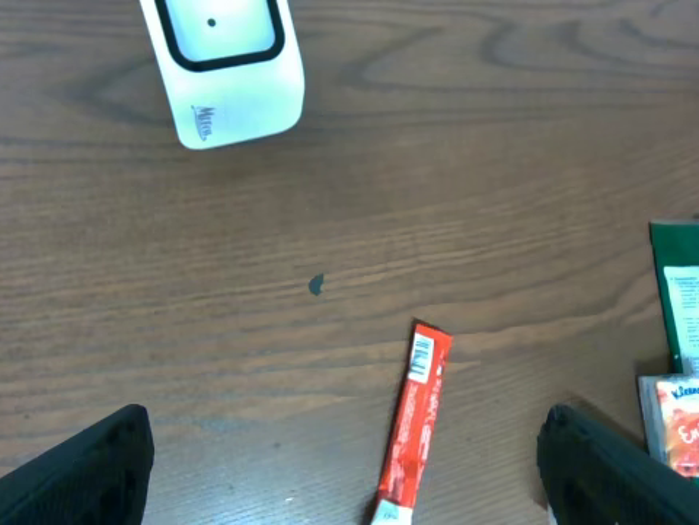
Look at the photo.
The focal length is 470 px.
Query: Point (628, 495) is how far from the camera? Roughly is fine.
Result: approximately 0.07 m
Query: Please tell me the depth of point (420, 429) as seen from the camera. Roughly is fine.
Result: approximately 0.33 m
Query: Please estimate how far point (140, 463) lies from point (420, 429). Roughly is fine.
Result: approximately 0.27 m
